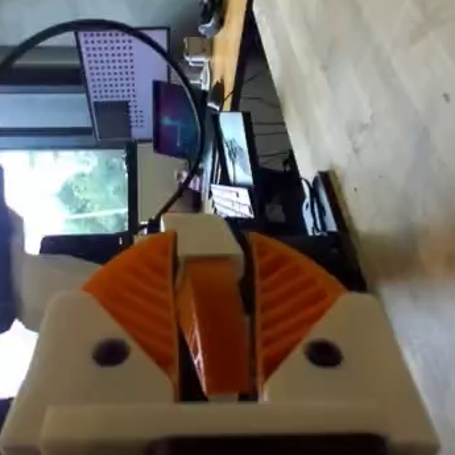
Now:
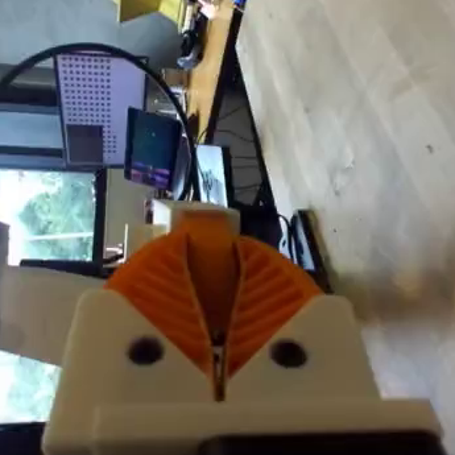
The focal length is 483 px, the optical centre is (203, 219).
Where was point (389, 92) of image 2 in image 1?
[404, 42]
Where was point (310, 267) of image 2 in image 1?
[333, 228]
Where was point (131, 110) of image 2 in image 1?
[155, 83]
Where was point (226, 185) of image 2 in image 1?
[249, 153]
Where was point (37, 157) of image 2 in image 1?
[69, 137]
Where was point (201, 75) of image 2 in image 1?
[223, 41]
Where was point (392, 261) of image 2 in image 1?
[412, 217]
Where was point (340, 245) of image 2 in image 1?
[361, 204]
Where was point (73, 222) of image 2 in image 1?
[109, 199]
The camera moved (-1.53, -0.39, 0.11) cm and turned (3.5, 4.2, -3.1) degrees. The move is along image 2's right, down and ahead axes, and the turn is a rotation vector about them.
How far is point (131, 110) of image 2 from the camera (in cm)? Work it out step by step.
Match in image 1: (155, 83)
Lens distortion: small
Without the rotation = (155, 83) rotated by (-3.5, -4.2, 3.1) degrees = (127, 110)
Disparity in x = 127 - 131 = -4 px, too small to triangulate
Depth by eye ~ 215.1 cm
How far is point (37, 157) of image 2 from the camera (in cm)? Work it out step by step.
Match in image 1: (69, 137)
Lens distortion: small
Without the rotation = (69, 137) rotated by (-3.5, -4.2, 3.1) degrees = (35, 157)
Disparity in x = 35 - 37 = -2 px, too small to triangulate
Depth by eye ~ 346.1 cm
